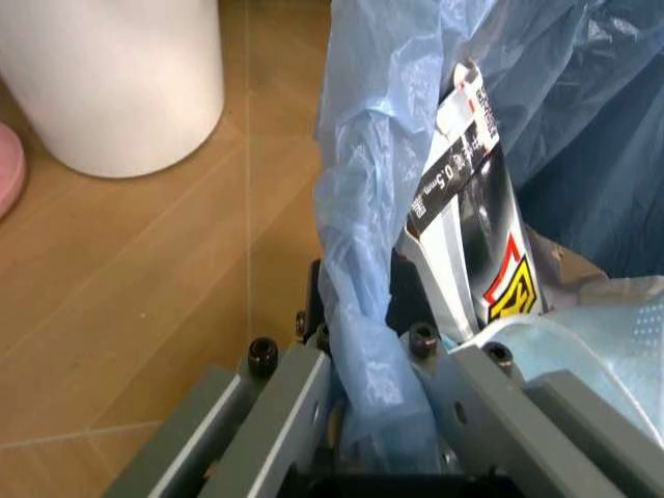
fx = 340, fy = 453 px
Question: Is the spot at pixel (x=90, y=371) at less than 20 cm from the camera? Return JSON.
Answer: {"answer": false}

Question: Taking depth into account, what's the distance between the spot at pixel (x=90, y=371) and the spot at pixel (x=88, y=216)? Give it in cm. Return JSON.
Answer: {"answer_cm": 21.0}

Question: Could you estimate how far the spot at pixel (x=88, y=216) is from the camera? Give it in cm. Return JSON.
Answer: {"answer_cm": 56.5}

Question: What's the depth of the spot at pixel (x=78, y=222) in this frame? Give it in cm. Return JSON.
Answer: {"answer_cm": 55.7}

